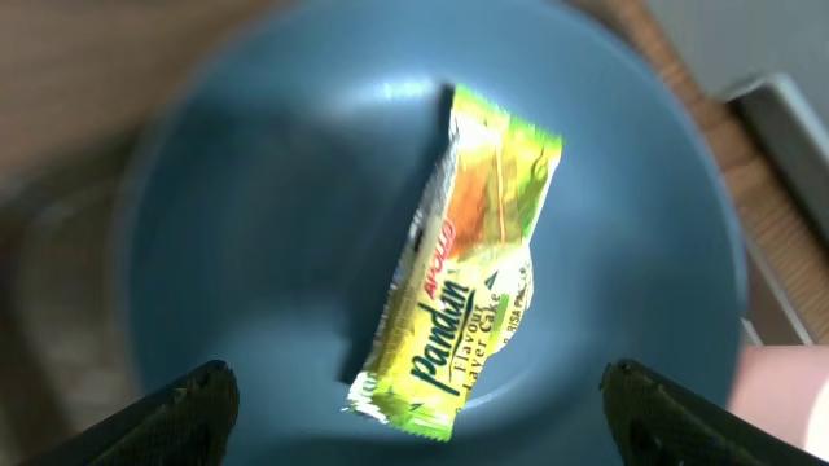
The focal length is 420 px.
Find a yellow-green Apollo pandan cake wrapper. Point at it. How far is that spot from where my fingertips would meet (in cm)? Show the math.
Where the fingertips would meet: at (413, 382), depth ≈ 9.5 cm
Yellow-green Apollo pandan cake wrapper: at (459, 298), depth ≈ 15.8 cm
Forward = object depth − fingertip depth = 15.8 − 9.5 = 6.3 cm
Right of the fingertips ≈ 1.7 cm
Down from the fingertips ≈ -1.0 cm
Total distance = √(forward² + right² + down²) = √(6.3² + 1.7² + (-1.0)²) = 6.6 cm
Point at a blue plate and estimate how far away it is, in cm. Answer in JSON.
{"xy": [283, 168], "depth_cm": 16.3}
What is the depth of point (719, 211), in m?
0.145
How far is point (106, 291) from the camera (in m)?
0.158
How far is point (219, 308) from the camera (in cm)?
14.7
